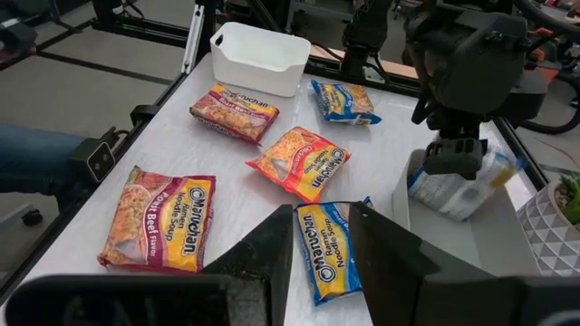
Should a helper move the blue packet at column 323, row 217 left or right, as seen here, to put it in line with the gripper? left
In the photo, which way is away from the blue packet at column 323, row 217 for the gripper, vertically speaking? up
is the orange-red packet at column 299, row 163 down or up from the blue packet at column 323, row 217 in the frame up
